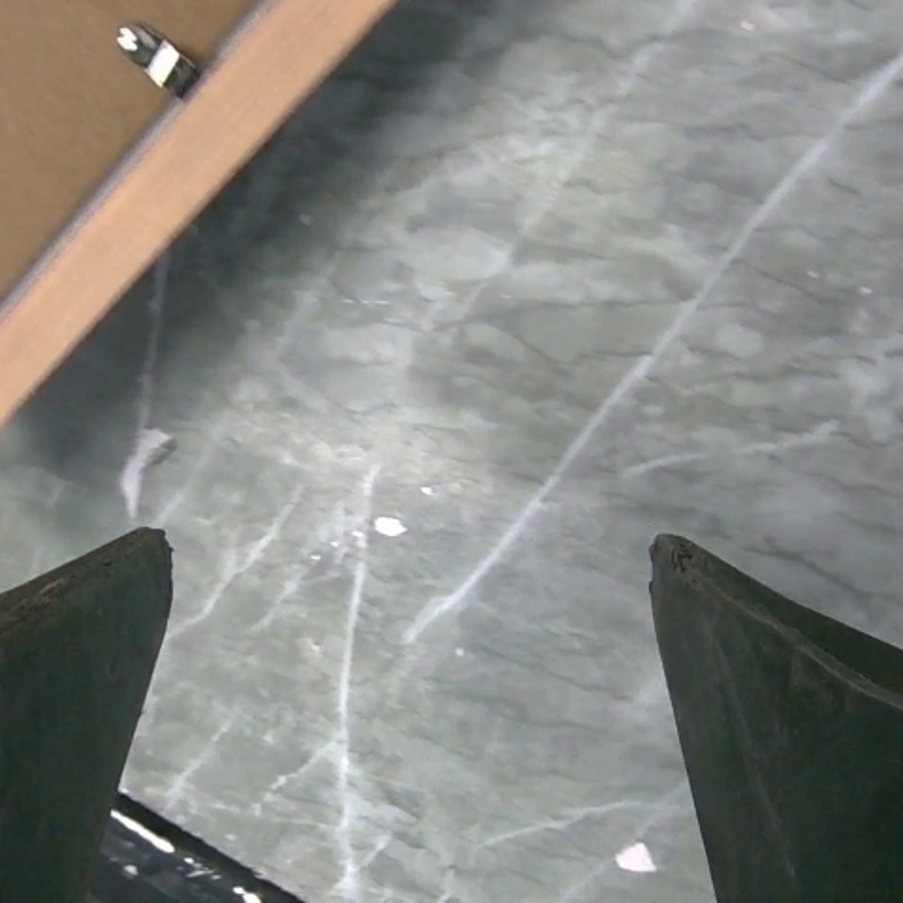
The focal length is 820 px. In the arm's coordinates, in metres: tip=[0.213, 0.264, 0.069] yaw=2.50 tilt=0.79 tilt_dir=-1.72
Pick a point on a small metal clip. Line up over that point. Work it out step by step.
Small metal clip: at (149, 47)
Going straight down, the gripper lands at: (516, 482)
Offset right in the image ≈ -0.072 m
Offset up in the image ≈ 0.100 m
Image right, in the arm's axes = (cos(yaw), sin(yaw)) = (cos(2.50), sin(2.50)) = (-0.801, 0.598)
Image up, in the arm's axes = (-sin(yaw), cos(yaw)) = (-0.598, -0.801)
Move = offset right × image right + offset up × image up = -0.072 × (-0.801, 0.598) + 0.100 × (-0.598, -0.801) = (-0.002, -0.123) m
Target = tip + move = (0.213, 0.264) + (-0.002, -0.123) = (0.211, 0.141) m
Length of the move = √((-0.002)² + (-0.123)²) = 0.123 m
Lined up before the move (within 0.02 m)? 0.123 ≥ 0.02, so no
